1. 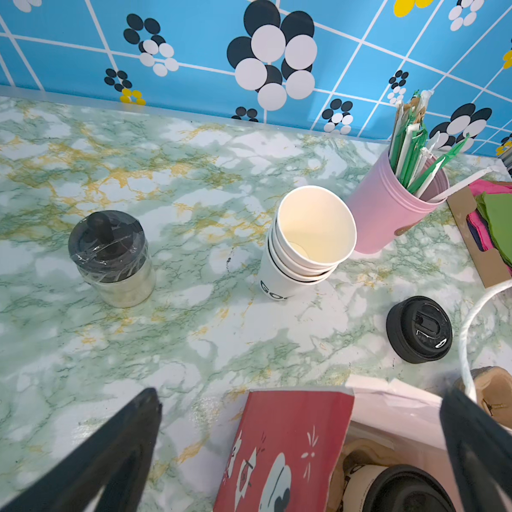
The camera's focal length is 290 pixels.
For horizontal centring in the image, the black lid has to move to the left.
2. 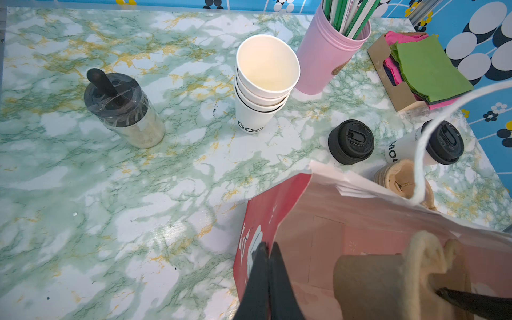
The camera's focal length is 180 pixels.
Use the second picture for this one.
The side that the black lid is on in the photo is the right.
